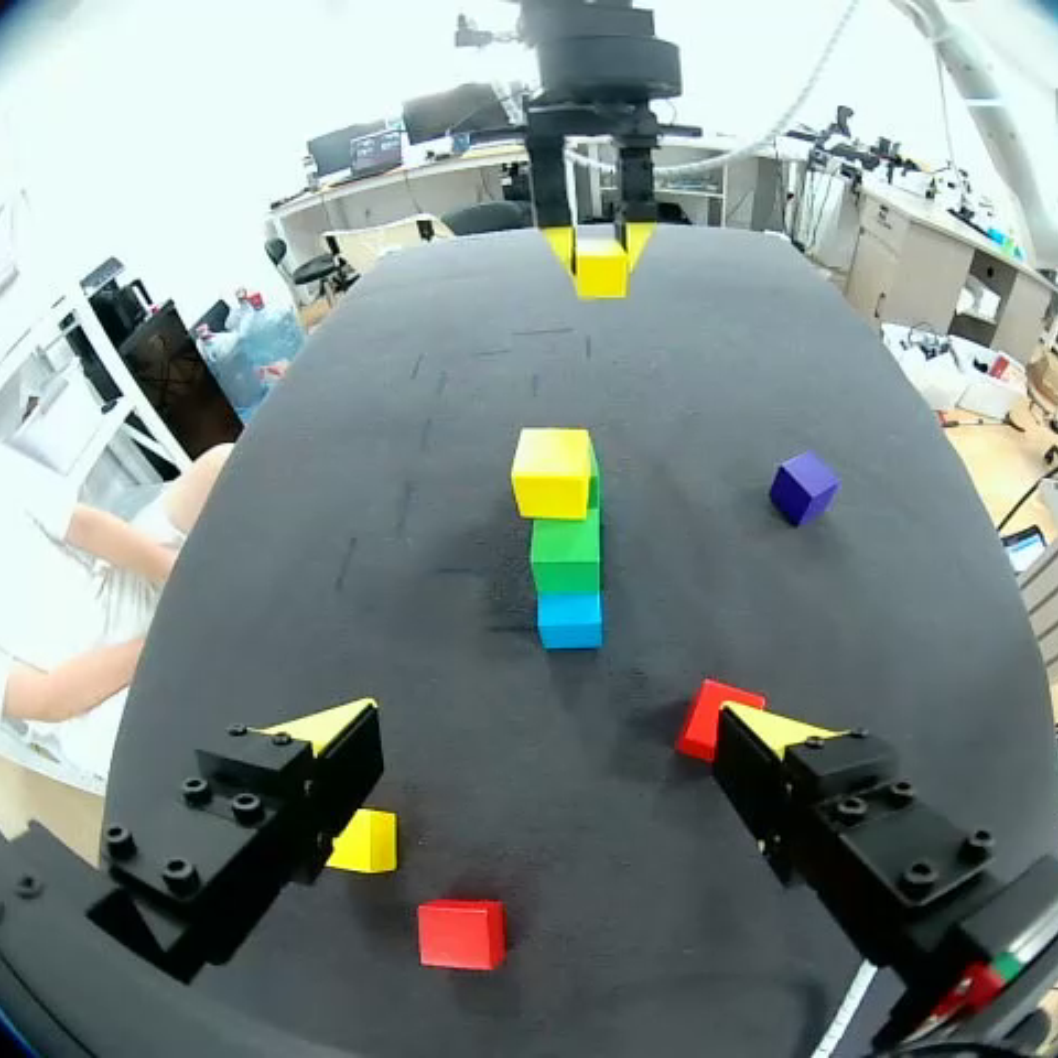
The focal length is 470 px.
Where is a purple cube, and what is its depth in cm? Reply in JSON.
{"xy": [805, 486], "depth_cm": 24.7}
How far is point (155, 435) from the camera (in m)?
1.095
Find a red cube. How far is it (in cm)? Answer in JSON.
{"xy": [459, 931], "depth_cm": 13.7}
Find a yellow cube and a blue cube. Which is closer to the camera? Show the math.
Yellow cube: at (552, 468), depth ~ 19.2 cm
Blue cube: at (571, 618), depth ~ 21.7 cm
Comparison: 19.2 < 21.7
Closer to the camera: yellow cube
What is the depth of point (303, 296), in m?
2.200
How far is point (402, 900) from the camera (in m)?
0.166
